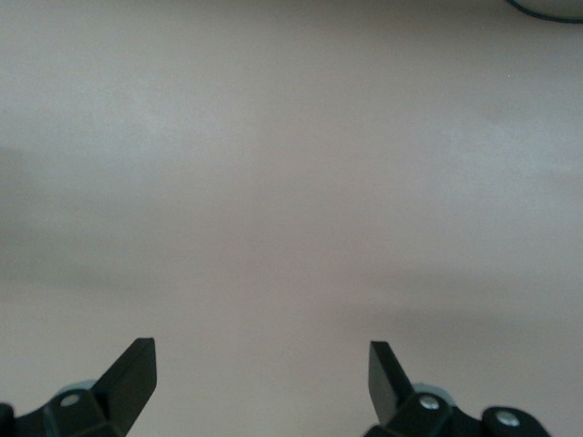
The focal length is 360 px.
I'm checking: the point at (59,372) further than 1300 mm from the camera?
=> No.
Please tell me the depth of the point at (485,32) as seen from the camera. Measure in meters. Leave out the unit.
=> 0.535
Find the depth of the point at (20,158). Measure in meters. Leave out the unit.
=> 0.565
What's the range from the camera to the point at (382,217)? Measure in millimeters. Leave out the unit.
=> 566
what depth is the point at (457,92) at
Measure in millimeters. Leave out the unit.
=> 545
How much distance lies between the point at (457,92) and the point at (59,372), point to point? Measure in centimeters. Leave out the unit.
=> 78.1
